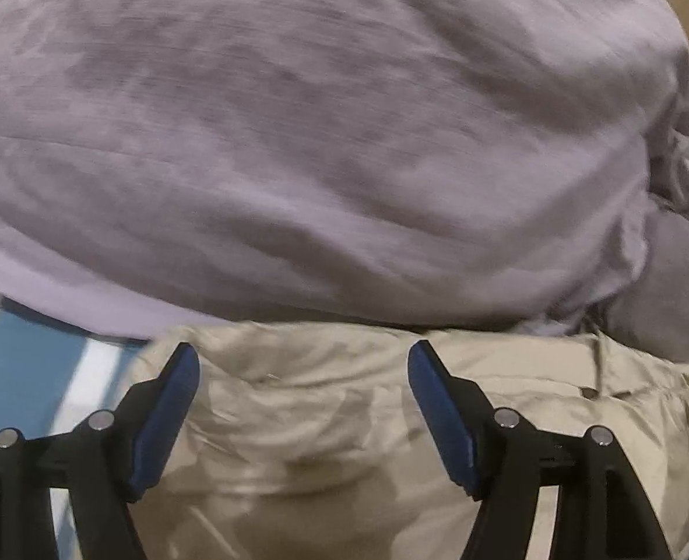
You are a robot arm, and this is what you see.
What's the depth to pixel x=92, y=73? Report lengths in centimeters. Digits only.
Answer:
10.6
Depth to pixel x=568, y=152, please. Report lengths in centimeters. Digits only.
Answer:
14.4
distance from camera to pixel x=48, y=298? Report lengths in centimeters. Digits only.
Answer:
18.5
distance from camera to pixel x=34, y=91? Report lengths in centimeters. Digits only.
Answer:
10.5
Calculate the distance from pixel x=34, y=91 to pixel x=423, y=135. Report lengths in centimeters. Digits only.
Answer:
18.7
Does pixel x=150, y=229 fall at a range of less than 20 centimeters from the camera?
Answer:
yes
